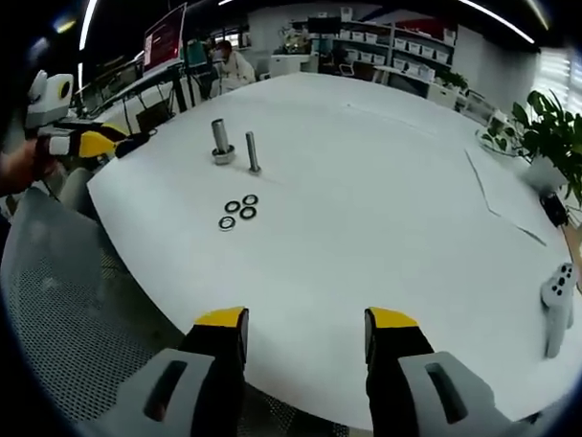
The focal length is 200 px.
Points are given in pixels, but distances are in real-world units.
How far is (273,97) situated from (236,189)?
0.45m

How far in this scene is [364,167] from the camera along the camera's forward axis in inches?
10.85

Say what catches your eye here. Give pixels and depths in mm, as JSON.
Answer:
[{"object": "stud", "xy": [253, 153], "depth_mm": 249}, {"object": "washers", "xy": [249, 213], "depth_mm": 222}]

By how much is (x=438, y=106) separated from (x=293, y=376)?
108.0 centimetres

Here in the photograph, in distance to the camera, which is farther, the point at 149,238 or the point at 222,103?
the point at 222,103

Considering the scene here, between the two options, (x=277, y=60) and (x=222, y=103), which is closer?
(x=222, y=103)

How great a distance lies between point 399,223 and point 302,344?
0.16m

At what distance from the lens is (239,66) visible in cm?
178.8

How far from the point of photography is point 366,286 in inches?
6.31

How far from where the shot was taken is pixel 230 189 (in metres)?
0.25

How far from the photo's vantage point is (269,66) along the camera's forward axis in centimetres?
237.1

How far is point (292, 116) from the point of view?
417 mm

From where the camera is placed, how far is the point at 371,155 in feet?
0.98

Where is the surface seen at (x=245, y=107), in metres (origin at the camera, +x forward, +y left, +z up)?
(0.487, 0.126, 0.303)

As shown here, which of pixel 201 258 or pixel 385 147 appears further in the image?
pixel 385 147

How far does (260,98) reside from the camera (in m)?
0.55

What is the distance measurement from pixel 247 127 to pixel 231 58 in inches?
85.73

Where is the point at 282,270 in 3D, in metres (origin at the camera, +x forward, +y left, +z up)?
(0.174, 0.007, -0.046)
